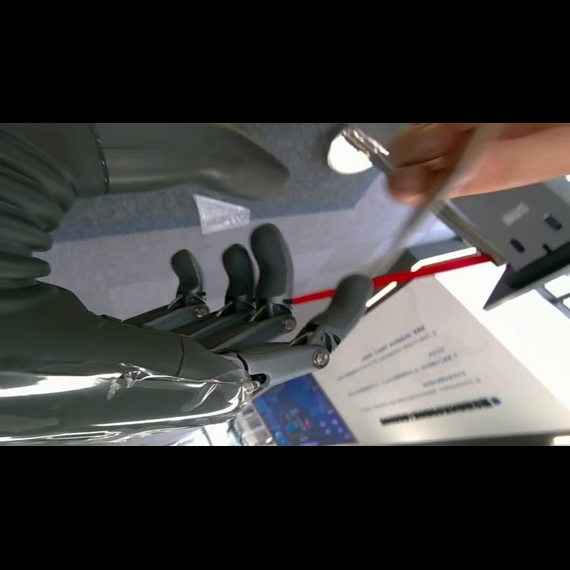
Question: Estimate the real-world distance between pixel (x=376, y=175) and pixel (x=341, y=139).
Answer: Around 35.9 cm

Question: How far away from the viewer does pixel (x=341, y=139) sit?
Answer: Around 106.8 cm

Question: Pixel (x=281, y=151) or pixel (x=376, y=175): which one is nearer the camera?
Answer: Pixel (x=281, y=151)

